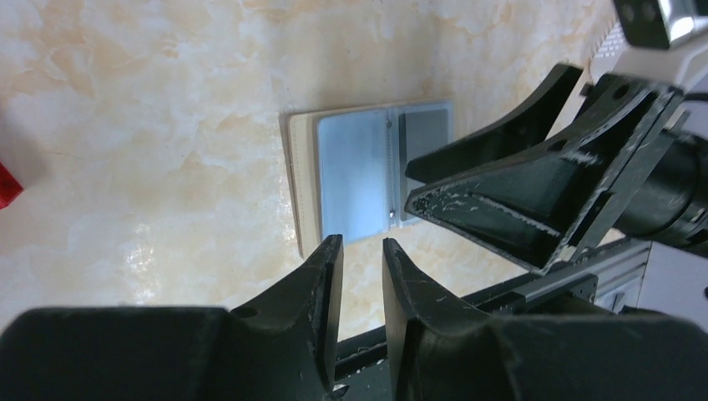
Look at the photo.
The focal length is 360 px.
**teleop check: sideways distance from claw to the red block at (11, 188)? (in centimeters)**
Looks like 15.6 centimeters to the left.

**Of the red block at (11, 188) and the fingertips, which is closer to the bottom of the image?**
The fingertips are closer to the bottom edge than the red block at (11, 188).

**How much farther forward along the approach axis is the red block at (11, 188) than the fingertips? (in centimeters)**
Looks like 2.6 centimeters.

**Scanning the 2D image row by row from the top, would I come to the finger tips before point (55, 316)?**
Yes.

